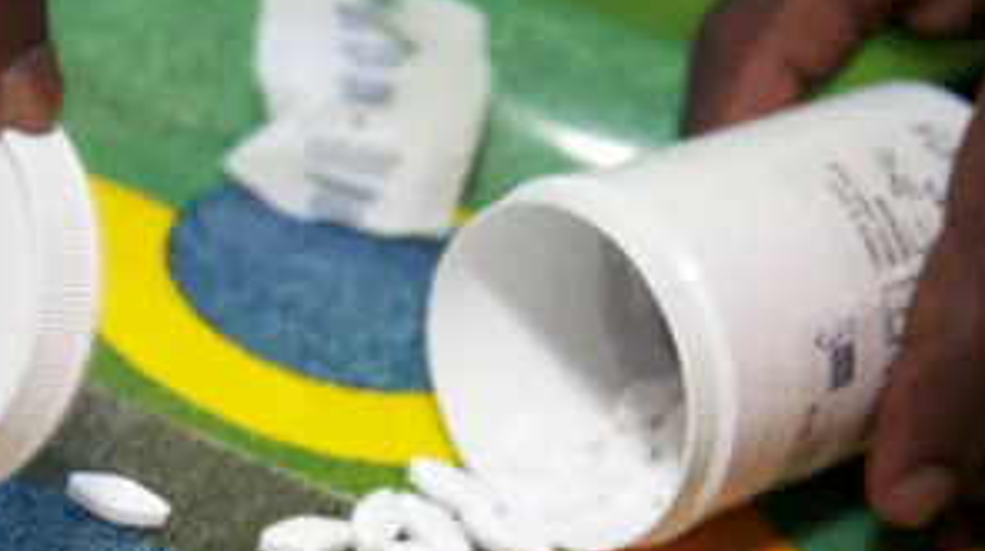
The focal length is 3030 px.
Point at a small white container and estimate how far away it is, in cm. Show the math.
Position in the image: (696, 305)
Edges: (455, 432), (969, 111)
Span in the image = sqrt((969 - 455)^2 + (432 - 111)^2) = 606 px
Actual span ≈ 8.9 cm
Distance from the camera = focal length * actual span / span in the image = 3030 * 8.9 / 606 = 44.5 cm
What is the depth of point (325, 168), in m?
0.522
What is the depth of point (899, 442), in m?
0.446
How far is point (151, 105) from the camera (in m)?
0.532
